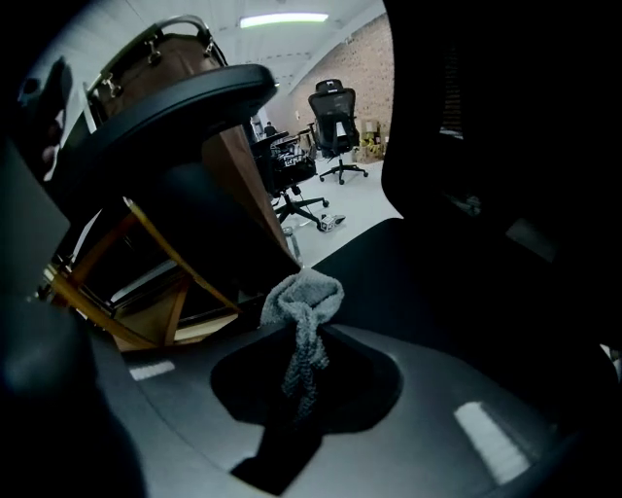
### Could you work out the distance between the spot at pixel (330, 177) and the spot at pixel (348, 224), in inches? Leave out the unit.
47.5

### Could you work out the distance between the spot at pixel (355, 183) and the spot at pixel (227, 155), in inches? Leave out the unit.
68.5

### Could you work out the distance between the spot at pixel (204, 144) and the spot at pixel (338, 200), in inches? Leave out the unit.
53.7

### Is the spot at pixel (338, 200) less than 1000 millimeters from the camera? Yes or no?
No

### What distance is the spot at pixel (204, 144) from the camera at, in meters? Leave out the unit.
0.253

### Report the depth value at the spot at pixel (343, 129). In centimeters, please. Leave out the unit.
136.7

